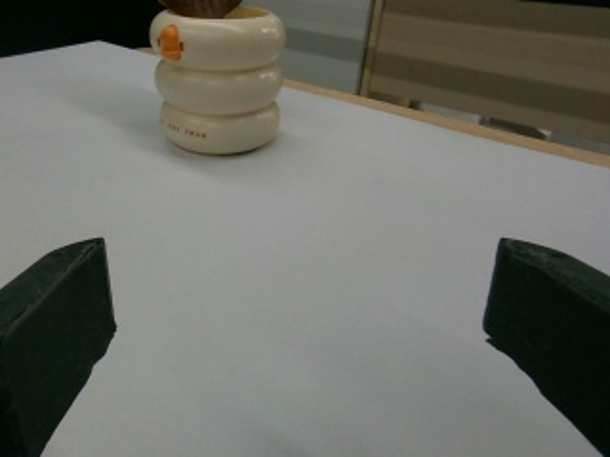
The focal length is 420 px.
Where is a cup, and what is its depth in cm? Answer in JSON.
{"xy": [222, 80], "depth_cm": 29.7}
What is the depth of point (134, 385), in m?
0.164
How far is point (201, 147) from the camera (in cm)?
32.3
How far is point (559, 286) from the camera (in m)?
0.074
